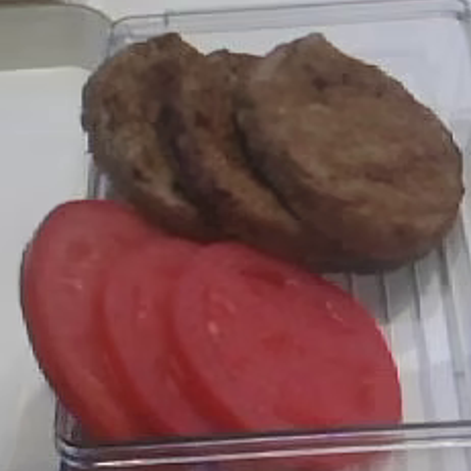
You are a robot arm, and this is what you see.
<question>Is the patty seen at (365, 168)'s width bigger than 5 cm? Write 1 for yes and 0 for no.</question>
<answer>1</answer>
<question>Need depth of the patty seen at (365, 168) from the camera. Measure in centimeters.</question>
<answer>32.2 cm or so.</answer>
